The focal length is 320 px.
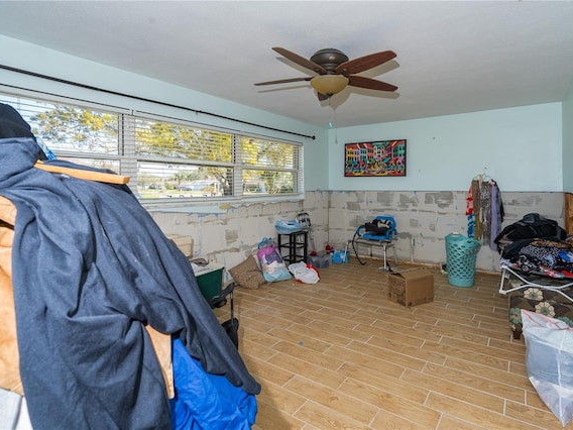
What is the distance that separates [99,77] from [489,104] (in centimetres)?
471

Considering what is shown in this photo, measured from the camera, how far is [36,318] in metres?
0.58

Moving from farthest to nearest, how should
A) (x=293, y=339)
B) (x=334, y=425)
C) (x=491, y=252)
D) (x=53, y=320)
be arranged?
(x=491, y=252) → (x=293, y=339) → (x=334, y=425) → (x=53, y=320)

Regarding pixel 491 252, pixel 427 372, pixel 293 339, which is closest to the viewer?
pixel 427 372

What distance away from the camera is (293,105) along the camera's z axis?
14.6 ft

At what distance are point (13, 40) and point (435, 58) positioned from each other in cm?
341

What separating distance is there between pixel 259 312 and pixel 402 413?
1833mm

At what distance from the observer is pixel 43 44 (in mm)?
2597

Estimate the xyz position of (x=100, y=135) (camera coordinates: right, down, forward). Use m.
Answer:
(-1.76, -0.75, 3.05)

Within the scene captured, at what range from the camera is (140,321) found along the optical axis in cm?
71

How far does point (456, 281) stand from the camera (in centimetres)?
431

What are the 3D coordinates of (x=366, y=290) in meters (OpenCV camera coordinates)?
(1.05, 0.98, 4.18)

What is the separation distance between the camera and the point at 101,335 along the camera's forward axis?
2.05 ft

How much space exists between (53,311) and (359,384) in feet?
6.96

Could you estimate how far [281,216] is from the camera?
520 cm

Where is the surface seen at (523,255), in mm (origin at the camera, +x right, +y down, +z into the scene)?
(2049, 353, 2768)

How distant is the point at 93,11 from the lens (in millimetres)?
2110

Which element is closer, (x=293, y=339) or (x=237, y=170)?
(x=293, y=339)

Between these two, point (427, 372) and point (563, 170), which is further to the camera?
point (563, 170)

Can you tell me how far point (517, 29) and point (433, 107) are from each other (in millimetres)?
2239

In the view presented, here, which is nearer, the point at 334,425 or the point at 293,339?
the point at 334,425

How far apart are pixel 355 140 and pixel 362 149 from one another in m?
0.24

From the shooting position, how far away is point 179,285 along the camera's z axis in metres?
0.83
